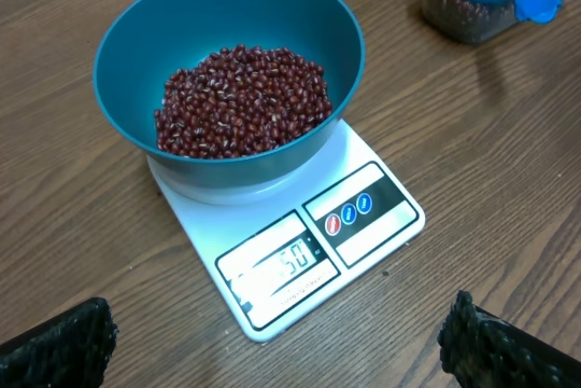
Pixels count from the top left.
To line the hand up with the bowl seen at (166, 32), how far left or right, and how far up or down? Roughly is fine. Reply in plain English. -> 9 centimeters to the left and 7 centimeters up to line up with the bowl.
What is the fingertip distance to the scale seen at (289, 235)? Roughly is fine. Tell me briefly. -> Close to 15 centimeters.
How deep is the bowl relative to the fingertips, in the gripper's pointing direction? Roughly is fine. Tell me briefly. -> 22 centimeters ahead.
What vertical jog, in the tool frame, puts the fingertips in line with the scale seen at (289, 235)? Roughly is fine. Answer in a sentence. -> The up/down move of the end effector in its own frame that lines it up with the scale seen at (289, 235) is 6 centimeters down.
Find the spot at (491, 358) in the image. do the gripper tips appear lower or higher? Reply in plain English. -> The gripper tips are higher in the image.
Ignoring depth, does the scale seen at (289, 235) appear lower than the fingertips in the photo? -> No.
